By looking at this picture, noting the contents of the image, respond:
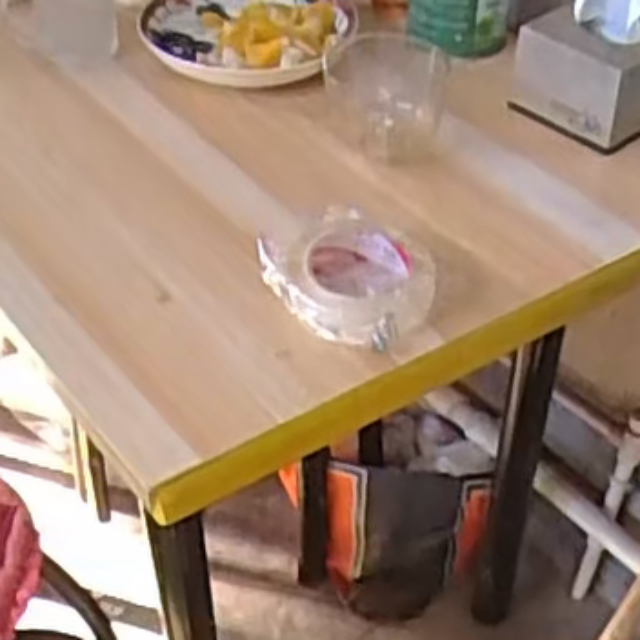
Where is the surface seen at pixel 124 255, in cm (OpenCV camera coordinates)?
(-14.1, -4.5, 83.6)

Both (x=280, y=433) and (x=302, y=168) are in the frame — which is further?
(x=302, y=168)

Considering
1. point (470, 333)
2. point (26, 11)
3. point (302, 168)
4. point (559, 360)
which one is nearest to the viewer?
point (470, 333)

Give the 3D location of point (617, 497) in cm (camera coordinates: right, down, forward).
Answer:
(34.8, 20.8, 130.5)

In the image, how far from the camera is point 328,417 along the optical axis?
0.730 meters

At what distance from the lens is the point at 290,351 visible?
0.771 meters

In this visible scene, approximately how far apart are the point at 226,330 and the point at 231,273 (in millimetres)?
59

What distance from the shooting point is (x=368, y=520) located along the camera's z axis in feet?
4.494

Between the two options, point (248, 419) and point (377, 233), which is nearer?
point (248, 419)

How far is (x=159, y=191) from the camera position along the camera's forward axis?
0.897 m

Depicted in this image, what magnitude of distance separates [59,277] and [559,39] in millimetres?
460

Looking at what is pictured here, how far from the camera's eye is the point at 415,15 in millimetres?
1043

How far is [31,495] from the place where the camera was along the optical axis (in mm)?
1584

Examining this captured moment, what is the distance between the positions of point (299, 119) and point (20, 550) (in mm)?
444

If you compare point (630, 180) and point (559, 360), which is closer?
point (630, 180)

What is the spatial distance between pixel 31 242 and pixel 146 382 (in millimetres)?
162

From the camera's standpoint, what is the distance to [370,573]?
54.97 inches

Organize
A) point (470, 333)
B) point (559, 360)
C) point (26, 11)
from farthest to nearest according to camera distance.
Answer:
point (559, 360) > point (26, 11) > point (470, 333)

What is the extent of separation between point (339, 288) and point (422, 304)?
0.191 feet

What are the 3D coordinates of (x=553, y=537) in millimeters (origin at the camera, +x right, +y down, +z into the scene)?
(317, 295, 1512)

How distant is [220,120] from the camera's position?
977 mm

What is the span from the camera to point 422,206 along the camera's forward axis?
882 mm

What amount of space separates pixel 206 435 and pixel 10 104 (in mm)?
409
